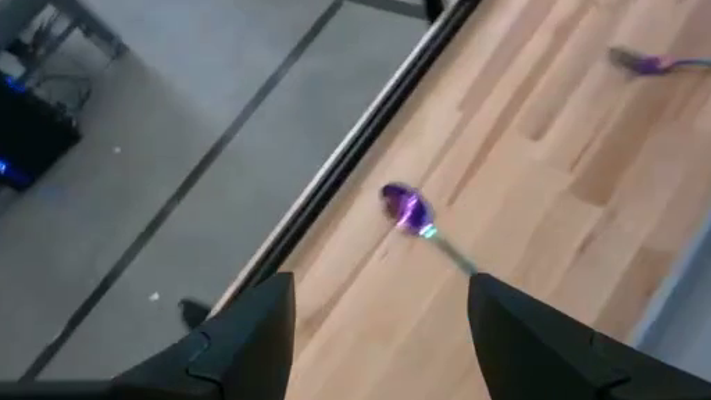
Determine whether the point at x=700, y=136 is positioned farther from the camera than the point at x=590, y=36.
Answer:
no
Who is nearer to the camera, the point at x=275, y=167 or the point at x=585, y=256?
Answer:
the point at x=585, y=256
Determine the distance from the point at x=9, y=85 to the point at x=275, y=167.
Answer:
roughly 57.9 inches
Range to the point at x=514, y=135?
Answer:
roughly 20.7 inches
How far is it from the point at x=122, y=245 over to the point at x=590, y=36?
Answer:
roughly 76.7 inches
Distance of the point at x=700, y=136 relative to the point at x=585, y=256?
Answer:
roughly 6.6 inches
